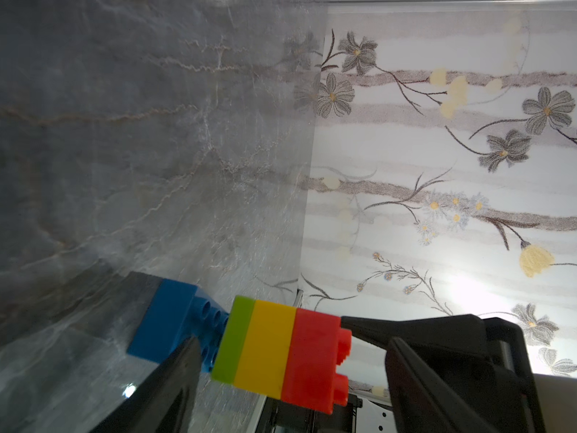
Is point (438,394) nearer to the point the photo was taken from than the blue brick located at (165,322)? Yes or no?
Yes

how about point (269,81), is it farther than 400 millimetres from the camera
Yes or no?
No

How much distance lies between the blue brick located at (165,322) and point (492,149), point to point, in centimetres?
~75 centimetres

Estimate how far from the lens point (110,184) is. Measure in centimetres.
~9 centimetres

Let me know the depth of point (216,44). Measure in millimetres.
~139 millimetres

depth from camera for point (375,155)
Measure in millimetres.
~647 millimetres

